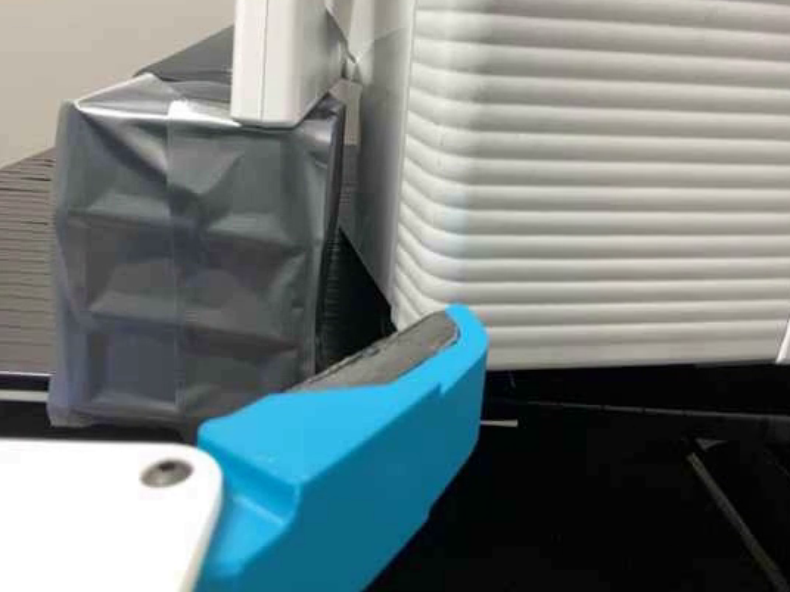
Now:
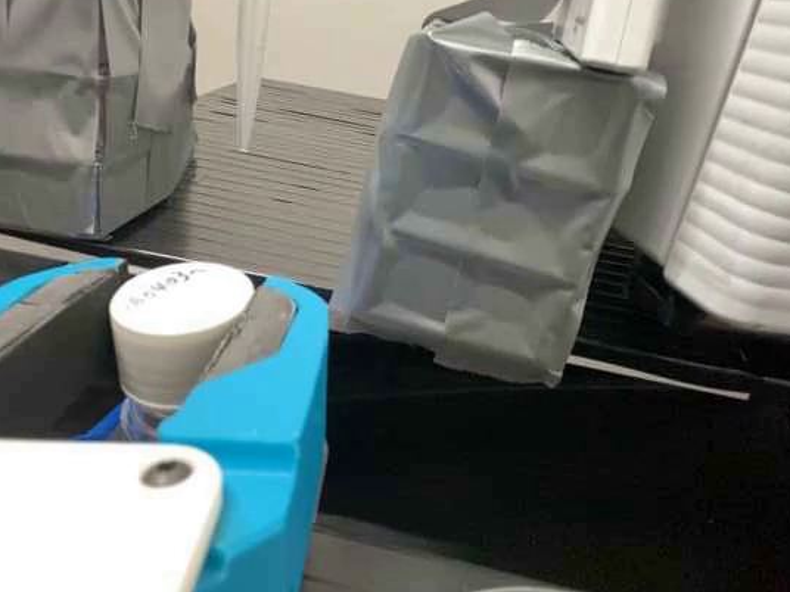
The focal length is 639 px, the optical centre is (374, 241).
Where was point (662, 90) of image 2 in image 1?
[326, 139]
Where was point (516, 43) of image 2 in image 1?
[173, 104]
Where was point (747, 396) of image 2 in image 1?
[517, 423]
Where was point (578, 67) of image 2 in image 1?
[238, 124]
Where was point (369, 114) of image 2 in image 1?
hidden
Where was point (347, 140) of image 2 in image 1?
hidden
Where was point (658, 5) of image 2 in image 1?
[294, 56]
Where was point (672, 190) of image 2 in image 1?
[388, 232]
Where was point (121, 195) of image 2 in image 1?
out of view
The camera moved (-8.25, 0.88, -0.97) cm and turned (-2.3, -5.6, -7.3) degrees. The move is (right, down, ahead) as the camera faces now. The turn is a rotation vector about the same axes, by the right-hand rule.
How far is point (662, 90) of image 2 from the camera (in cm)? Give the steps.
In image 1: (326, 139)
Lens distortion: small
Corrected for the turn = (326, 139) rotated by (2.3, 5.6, 7.3) degrees = (403, 111)
Parallax in x = 403 - 662 = -259 px
Pixels from centre = 403 - 374 = 29 px
Depth = (focal length * move right - pixels from centre * move ahead) / parallax = (639 * (-8.25) - 29 * (-0.97)) / (-259) = (-5271.75 - (-28.13)) / (-259) = -5243.62 / (-259) = 20.2 cm
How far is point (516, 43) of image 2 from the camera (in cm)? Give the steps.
In image 1: (173, 104)
Lens distortion: small
Corrected for the turn = (173, 104) rotated by (2.3, 5.6, 7.3) degrees = (258, 60)
Parallax in x = 258 - 516 = -258 px
Pixels from centre = 258 - 374 = -116 px
Depth = (focal length * move right - pixels from centre * move ahead) / parallax = (639 * (-8.25) - (-116) * (-0.97)) / (-258) = (-5271.75 - 112.52) / (-258) = -5384.27 / (-258) = 20.9 cm
